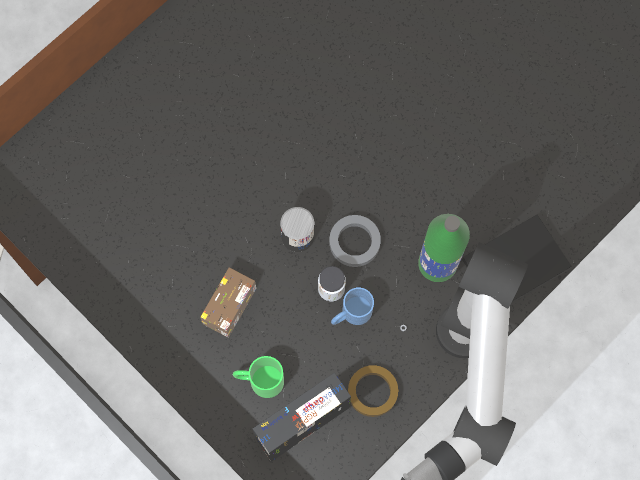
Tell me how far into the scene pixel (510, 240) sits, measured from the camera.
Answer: I'd say 284cm.
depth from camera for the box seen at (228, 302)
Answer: It's about 275cm away.
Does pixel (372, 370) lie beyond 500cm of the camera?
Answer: No.
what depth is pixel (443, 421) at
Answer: It's roughly 367cm from the lens.
